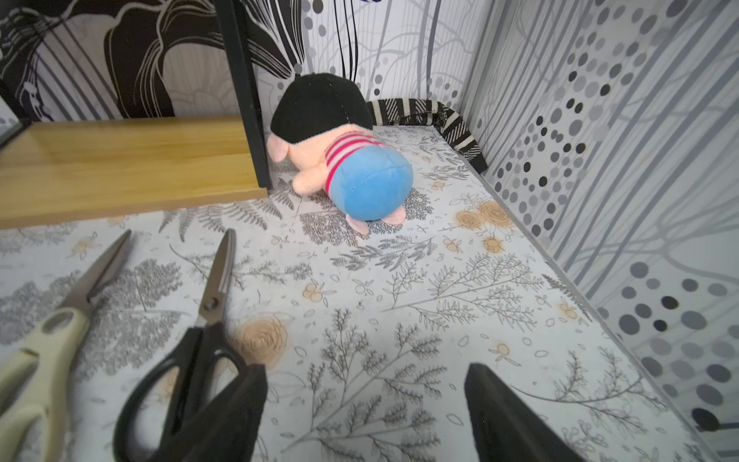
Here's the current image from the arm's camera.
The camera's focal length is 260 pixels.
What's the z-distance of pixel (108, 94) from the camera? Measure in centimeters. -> around 37.5 cm
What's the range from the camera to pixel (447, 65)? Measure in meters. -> around 0.428 m
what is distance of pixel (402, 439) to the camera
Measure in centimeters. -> around 15.1 cm
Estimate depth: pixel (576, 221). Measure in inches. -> around 11.9 in
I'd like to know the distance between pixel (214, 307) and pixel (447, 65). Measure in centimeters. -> around 46.0 cm
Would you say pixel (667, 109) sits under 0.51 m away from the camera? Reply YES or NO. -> YES
